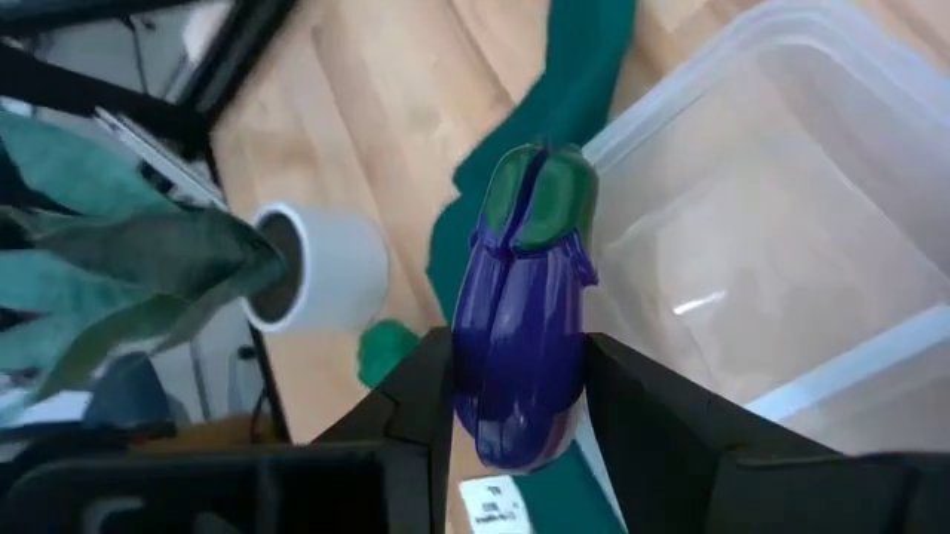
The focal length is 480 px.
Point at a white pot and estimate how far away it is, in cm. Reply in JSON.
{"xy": [331, 301], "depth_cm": 34.2}
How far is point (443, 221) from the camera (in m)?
0.275
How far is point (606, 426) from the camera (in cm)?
9.3
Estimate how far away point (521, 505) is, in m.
0.296
